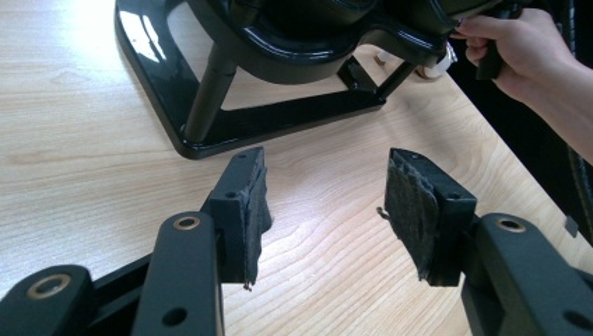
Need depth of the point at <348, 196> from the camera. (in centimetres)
27.1 centimetres

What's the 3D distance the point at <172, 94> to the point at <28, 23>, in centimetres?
10.6 centimetres

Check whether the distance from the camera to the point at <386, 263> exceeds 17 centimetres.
yes

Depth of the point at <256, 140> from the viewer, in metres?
0.248 metres

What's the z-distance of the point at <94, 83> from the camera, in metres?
0.208 metres

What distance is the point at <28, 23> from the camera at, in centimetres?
20.8 centimetres

